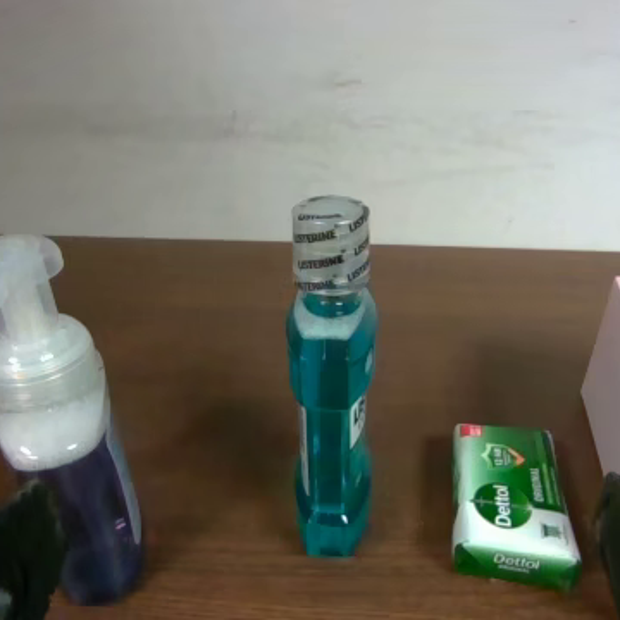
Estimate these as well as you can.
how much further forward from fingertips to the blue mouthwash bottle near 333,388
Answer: About 122 mm, forward only.
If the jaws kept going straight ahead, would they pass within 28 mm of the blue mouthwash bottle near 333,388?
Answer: no
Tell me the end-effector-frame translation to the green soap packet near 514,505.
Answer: Using the gripper's own axes, the move from the fingertips to the green soap packet near 514,505 is 89 mm right, 138 mm down and 138 mm forward.
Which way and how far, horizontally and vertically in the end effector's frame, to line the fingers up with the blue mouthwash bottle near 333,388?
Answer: To line the gripper up with the blue mouthwash bottle near 333,388 in its own frame, it should move 1 mm left and 57 mm down.
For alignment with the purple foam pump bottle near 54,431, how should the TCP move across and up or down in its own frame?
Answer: The gripper should go 107 mm left and 63 mm down.
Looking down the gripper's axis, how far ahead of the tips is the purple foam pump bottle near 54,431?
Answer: About 100 mm along the axis.
